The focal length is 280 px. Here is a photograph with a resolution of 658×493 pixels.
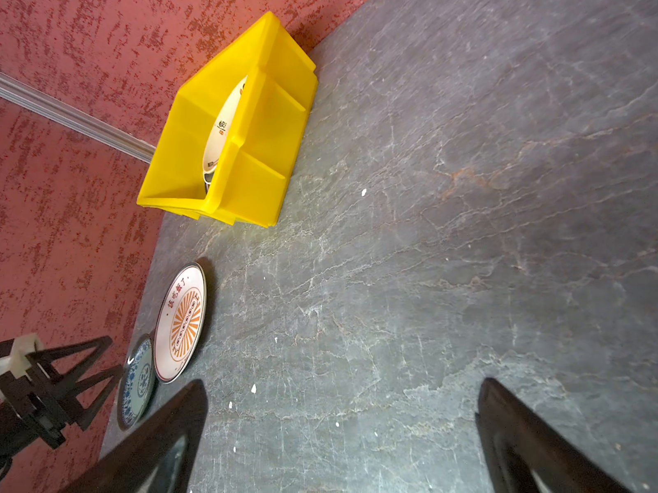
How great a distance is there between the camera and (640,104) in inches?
6.12

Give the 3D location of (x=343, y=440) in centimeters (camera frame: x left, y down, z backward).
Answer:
(-1.2, 14.8, -23.0)

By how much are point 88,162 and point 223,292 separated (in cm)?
57.4

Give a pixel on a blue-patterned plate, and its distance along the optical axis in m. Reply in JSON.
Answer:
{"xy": [137, 384], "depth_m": 0.542}

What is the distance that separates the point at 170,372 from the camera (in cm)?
44.7

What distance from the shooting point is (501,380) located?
0.553 feet

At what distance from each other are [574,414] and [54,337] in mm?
857

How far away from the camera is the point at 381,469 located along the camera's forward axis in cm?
20.4

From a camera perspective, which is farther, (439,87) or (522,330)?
(439,87)

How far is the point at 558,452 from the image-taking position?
0.209 feet

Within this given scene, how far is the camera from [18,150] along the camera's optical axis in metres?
0.61

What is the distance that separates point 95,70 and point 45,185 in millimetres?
272

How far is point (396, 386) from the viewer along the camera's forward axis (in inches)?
8.34

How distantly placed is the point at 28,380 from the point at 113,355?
392 mm

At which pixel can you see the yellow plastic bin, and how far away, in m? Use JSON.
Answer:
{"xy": [255, 179], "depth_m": 0.339}

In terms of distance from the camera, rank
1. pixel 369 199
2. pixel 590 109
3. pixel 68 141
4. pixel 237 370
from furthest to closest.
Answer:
pixel 68 141 > pixel 237 370 > pixel 369 199 > pixel 590 109

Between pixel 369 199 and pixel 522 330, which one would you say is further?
pixel 369 199

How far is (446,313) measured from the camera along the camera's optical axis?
0.658ft

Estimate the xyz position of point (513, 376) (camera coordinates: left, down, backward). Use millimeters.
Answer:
(-111, 73, -165)
